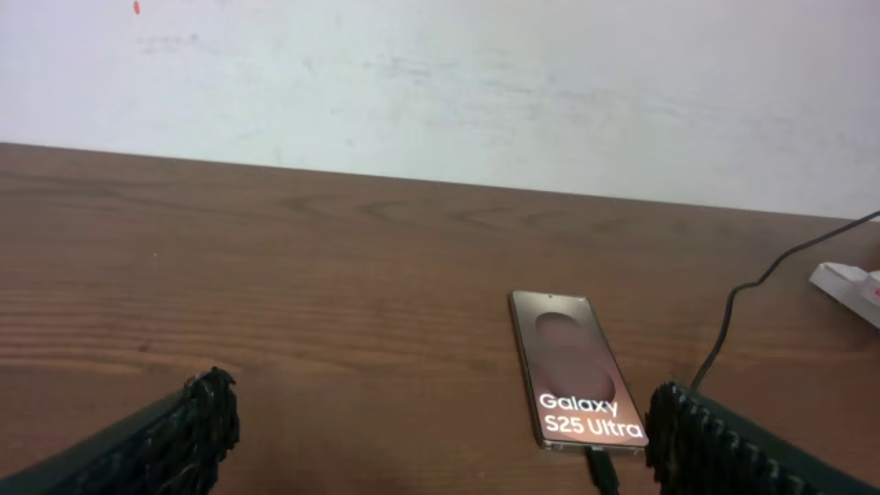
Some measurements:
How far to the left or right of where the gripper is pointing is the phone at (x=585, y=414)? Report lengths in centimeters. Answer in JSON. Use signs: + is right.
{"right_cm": 10}
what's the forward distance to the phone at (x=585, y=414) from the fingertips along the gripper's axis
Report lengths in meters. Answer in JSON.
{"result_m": 0.15}
